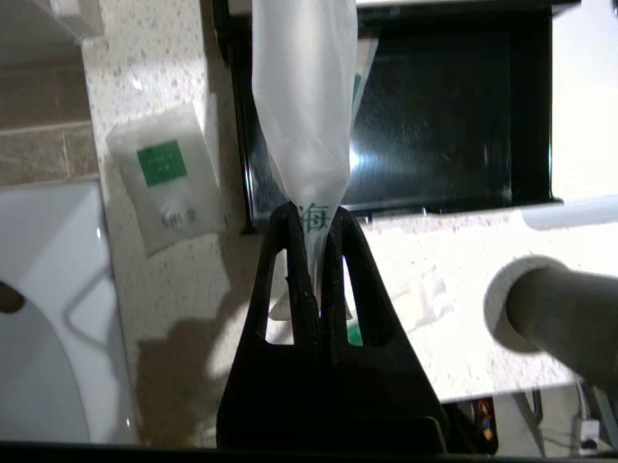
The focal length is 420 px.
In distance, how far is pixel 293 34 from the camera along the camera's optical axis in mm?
121

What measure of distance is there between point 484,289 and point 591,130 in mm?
147

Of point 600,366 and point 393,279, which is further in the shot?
point 393,279

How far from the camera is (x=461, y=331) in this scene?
341 mm

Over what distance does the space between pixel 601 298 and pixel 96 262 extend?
0.52 meters

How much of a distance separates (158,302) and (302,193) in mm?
232

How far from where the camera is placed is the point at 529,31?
0.946ft

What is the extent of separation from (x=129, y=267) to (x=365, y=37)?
0.24 metres

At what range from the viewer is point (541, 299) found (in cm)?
30.2

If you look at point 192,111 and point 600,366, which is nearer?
point 600,366

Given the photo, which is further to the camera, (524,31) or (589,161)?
(589,161)

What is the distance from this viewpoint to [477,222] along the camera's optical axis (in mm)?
335

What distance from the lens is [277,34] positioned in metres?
0.12

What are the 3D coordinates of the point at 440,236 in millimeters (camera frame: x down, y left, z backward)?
(4, -100, -332)

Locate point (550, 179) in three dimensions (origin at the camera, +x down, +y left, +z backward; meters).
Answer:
(-0.034, -0.157, -0.285)

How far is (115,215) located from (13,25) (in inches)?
5.25

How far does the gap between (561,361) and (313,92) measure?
265 mm

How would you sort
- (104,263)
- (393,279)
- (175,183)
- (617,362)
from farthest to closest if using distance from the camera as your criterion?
(104,263)
(393,279)
(175,183)
(617,362)

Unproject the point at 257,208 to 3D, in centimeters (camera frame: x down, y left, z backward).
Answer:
(-1.5, 3.5, -28.4)

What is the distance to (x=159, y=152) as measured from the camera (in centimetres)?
28.6

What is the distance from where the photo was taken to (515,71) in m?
0.30

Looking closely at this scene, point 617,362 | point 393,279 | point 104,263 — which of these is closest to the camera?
point 617,362

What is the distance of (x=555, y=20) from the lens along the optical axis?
325 millimetres
